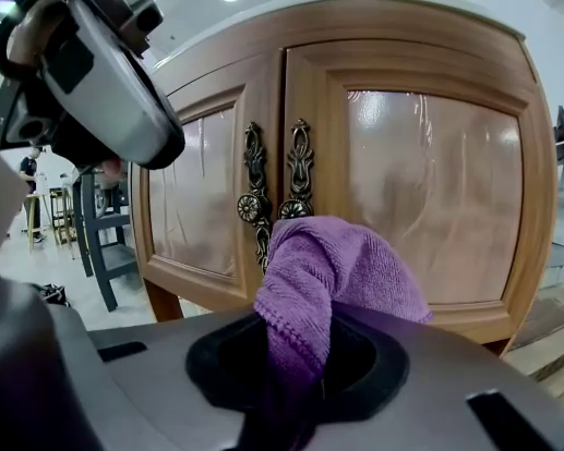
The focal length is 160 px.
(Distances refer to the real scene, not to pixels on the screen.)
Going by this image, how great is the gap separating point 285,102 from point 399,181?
11.1 cm

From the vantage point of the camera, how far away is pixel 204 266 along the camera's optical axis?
190mm

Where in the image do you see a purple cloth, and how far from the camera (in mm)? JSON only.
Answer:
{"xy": [328, 269], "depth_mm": 88}

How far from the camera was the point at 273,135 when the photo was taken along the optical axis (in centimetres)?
12.4

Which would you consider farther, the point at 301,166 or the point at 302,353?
the point at 301,166

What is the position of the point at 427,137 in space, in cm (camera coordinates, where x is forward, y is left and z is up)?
(8.6, -10.7, 6.7)

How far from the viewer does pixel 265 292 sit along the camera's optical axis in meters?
0.087

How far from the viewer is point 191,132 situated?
0.171m

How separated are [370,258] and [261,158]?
0.109 metres

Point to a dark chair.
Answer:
(93, 241)

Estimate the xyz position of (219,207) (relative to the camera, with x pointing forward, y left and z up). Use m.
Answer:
(0.166, 0.064, 0.018)

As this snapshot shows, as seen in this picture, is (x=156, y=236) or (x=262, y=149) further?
(x=156, y=236)

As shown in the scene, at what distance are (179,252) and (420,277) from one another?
27.3 centimetres

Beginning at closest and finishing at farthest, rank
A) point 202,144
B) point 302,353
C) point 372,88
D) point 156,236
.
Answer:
point 302,353 < point 372,88 < point 202,144 < point 156,236

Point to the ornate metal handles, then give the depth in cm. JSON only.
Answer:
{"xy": [255, 158], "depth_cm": 12.9}

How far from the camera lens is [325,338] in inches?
2.75

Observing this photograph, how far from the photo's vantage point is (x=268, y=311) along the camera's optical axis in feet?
0.251

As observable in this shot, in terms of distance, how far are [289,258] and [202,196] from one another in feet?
0.434

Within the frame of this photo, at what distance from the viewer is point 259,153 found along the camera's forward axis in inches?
5.01

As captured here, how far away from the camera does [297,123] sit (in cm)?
11.3
